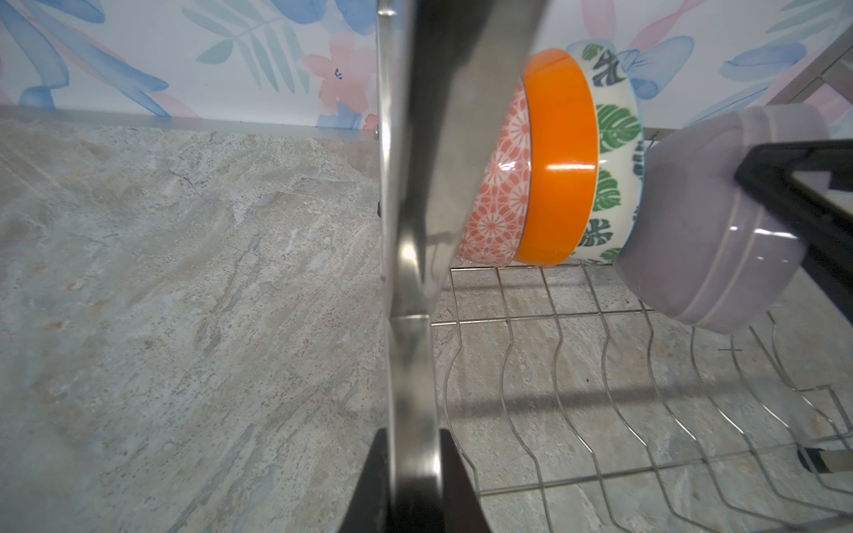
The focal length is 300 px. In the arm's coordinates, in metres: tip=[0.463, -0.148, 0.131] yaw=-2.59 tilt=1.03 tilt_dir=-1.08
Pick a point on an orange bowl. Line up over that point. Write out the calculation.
Orange bowl: pixel (558, 157)
Where the gripper would land: (417, 446)
Offset right in the picture ≈ 0.062 m
Offset up in the picture ≈ 0.104 m
Picture right, in the arm's axes = (cos(yaw), sin(yaw)) = (cos(-2.59), sin(-2.59)) = (-0.852, -0.524)
Picture up, in the arm's axes = (-sin(yaw), cos(yaw)) = (0.524, -0.852)
Move = offset right * picture right + offset up * picture up = 0.062 * (-0.852, -0.524) + 0.104 * (0.524, -0.852) = (0.002, -0.121) m
Goal = tip + move = (0.463, -0.148) + (0.002, -0.121) = (0.465, -0.269) m
Distance to move = sqrt(0.002^2 + (-0.121)^2) = 0.121 m
Lined up before the move (within 0.02 m)? 0.121 >= 0.02, so no
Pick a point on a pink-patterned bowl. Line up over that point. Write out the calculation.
Pink-patterned bowl: pixel (495, 203)
Where the gripper would land: (417, 446)
Offset right in the picture ≈ 0.036 m
Offset up in the picture ≈ 0.092 m
Picture right, in the arm's axes = (cos(yaw), sin(yaw)) = (cos(-2.59), sin(-2.59)) = (-0.852, -0.524)
Picture up, in the arm's axes = (-sin(yaw), cos(yaw)) = (0.524, -0.852)
Move = offset right * picture right + offset up * picture up = 0.036 * (-0.852, -0.524) + 0.092 * (0.524, -0.852) = (0.018, -0.097) m
Goal = tip + move = (0.463, -0.148) + (0.018, -0.097) = (0.481, -0.245) m
Distance to move = sqrt(0.018^2 + (-0.097)^2) = 0.099 m
Lined up before the move (within 0.02 m)? 0.099 >= 0.02, so no
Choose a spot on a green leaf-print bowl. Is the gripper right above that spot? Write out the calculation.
Green leaf-print bowl: pixel (616, 133)
Where the gripper would land: (417, 446)
Offset right in the picture ≈ 0.087 m
Offset up in the picture ≈ 0.112 m
Picture right, in the arm's axes = (cos(yaw), sin(yaw)) = (cos(-2.59), sin(-2.59)) = (-0.852, -0.524)
Picture up, in the arm's axes = (-sin(yaw), cos(yaw)) = (0.524, -0.852)
Move = offset right * picture right + offset up * picture up = 0.087 * (-0.852, -0.524) + 0.112 * (0.524, -0.852) = (-0.015, -0.141) m
Goal = tip + move = (0.463, -0.148) + (-0.015, -0.141) = (0.448, -0.289) m
Distance to move = sqrt((-0.015)^2 + (-0.141)^2) = 0.142 m
Lined up (within 0.02 m)? 0.142 >= 0.02, so no
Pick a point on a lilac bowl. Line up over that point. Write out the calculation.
Lilac bowl: pixel (701, 221)
Where the gripper would land: (417, 446)
Offset right in the picture ≈ 0.133 m
Offset up in the picture ≈ 0.085 m
Picture right, in the arm's axes = (cos(yaw), sin(yaw)) = (cos(-2.59), sin(-2.59)) = (-0.852, -0.524)
Picture up, in the arm's axes = (-sin(yaw), cos(yaw)) = (0.524, -0.852)
Move = offset right * picture right + offset up * picture up = 0.133 * (-0.852, -0.524) + 0.085 * (0.524, -0.852) = (-0.069, -0.142) m
Goal = tip + move = (0.463, -0.148) + (-0.069, -0.142) = (0.394, -0.290) m
Distance to move = sqrt((-0.069)^2 + (-0.142)^2) = 0.158 m
Lined up before the move (within 0.02 m)? 0.158 >= 0.02, so no
